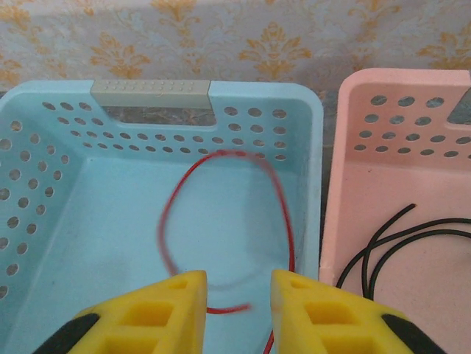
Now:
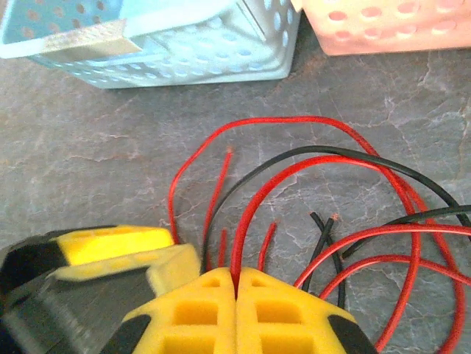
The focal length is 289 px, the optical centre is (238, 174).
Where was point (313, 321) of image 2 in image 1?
on the gripper
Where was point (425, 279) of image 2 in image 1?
out of view
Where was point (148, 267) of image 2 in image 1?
moved
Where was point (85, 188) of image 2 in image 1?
out of view
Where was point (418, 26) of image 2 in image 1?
out of view
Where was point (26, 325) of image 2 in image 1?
out of view
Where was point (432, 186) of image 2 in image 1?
out of view
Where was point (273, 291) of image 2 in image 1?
on the gripper
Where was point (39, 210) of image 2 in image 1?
out of view
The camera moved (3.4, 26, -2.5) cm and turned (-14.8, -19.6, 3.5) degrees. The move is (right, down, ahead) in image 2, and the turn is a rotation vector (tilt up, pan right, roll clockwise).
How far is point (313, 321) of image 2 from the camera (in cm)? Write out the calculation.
Match in image 1: it moves with the camera, so can't triangulate
Depth by eye ≈ 6.1 cm
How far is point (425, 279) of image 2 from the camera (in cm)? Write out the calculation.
Match in image 1: out of view, so can't triangulate
Depth by eye ≈ 13.2 cm
